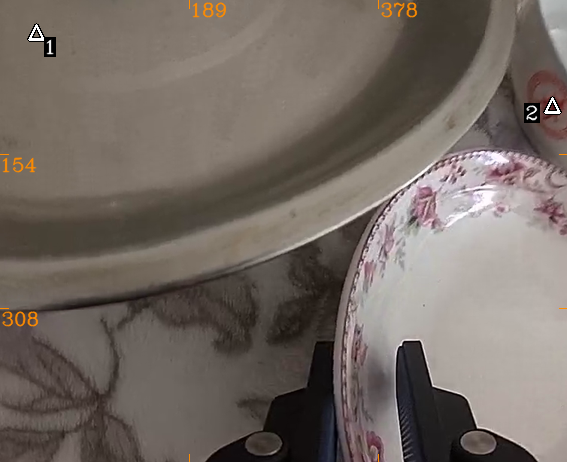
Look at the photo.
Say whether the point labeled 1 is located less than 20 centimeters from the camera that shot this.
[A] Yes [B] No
A
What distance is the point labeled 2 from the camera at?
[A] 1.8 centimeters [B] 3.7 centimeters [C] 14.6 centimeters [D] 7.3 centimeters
C
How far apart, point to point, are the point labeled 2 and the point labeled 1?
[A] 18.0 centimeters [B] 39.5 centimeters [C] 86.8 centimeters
A
